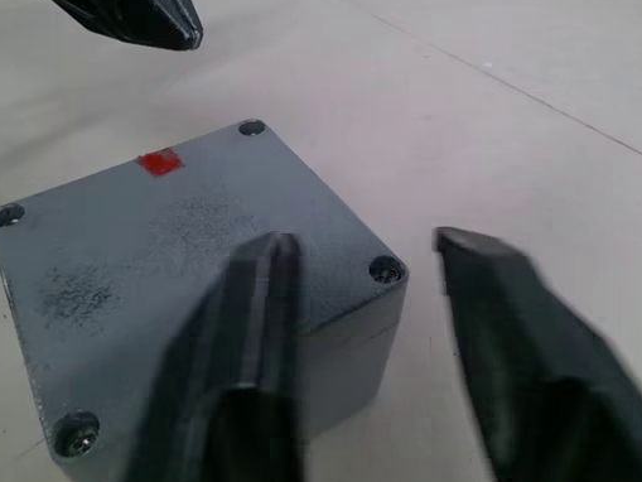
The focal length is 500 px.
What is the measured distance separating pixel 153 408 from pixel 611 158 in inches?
8.69

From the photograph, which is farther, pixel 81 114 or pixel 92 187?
pixel 81 114

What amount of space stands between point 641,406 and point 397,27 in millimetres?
282

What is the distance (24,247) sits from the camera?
0.350 feet

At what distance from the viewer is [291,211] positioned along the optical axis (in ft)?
0.383

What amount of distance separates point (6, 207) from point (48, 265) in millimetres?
24

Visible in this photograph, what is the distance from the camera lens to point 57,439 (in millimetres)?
80

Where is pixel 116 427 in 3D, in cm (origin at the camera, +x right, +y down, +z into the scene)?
(-3.4, 3.1, 8.1)

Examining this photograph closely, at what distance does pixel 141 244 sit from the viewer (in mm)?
109

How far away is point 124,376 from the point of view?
0.087 m

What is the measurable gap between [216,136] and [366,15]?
0.215 m

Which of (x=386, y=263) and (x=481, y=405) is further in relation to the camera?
(x=386, y=263)

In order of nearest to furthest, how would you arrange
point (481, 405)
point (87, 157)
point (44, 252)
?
1. point (481, 405)
2. point (44, 252)
3. point (87, 157)

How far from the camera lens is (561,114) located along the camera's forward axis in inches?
9.51

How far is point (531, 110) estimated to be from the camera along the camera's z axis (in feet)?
0.794

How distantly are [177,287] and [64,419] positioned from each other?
31 millimetres

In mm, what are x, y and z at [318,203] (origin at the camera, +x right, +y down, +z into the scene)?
(-1, -9, 119)

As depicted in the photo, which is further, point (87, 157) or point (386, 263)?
point (87, 157)

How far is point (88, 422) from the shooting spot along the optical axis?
8.2 cm

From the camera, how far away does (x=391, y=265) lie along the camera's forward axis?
4.14 inches

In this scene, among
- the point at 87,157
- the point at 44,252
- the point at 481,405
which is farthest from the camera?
the point at 87,157

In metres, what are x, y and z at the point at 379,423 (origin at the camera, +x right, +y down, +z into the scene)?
(0.015, 0.046, 0.125)

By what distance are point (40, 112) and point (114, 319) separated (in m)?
0.175
